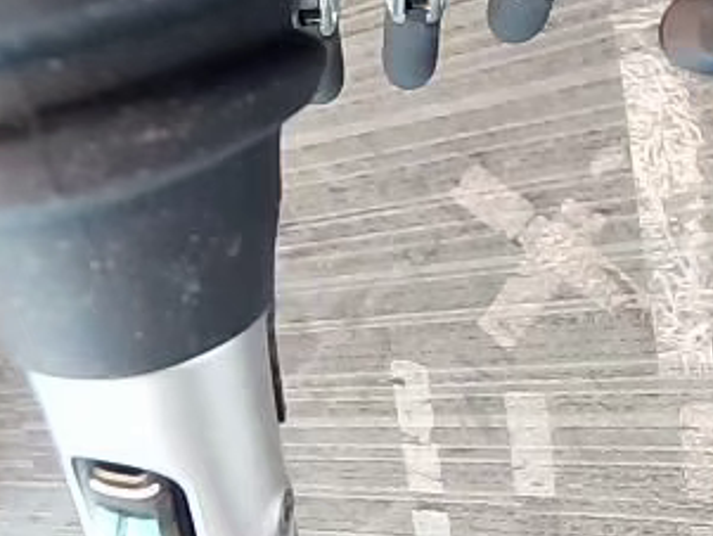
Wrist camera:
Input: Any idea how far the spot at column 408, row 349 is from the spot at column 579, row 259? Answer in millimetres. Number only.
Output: 183
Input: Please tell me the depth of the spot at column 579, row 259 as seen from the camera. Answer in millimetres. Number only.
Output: 627
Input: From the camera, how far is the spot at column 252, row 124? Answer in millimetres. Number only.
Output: 61
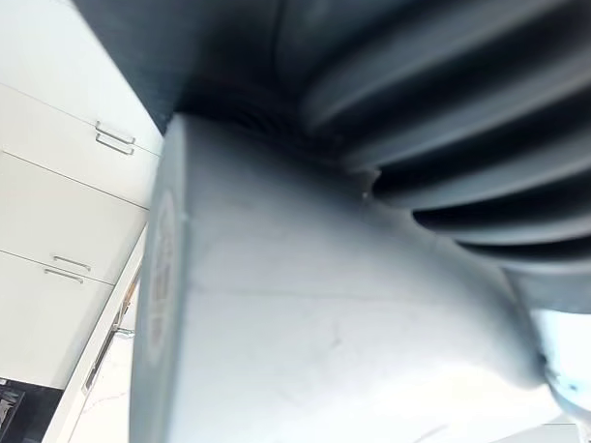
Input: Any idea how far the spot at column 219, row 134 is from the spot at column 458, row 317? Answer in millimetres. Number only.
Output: 75
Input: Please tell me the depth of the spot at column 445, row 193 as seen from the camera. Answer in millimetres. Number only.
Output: 62
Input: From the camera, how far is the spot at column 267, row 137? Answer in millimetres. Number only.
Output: 67
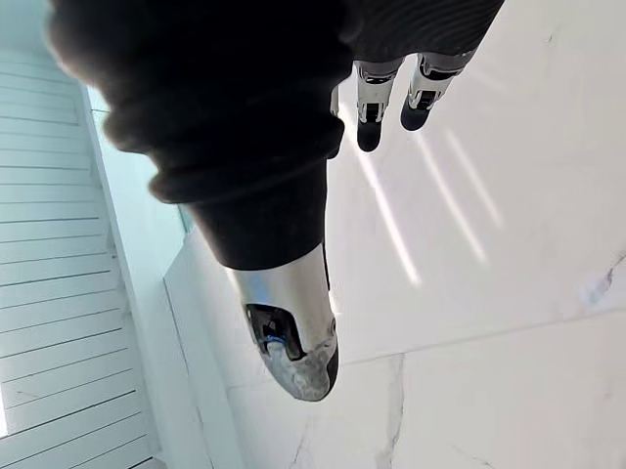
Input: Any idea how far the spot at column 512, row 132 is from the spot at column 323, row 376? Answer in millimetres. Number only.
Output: 391
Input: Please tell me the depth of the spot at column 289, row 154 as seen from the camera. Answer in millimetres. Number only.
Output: 54
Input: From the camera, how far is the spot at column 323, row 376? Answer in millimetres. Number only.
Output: 85
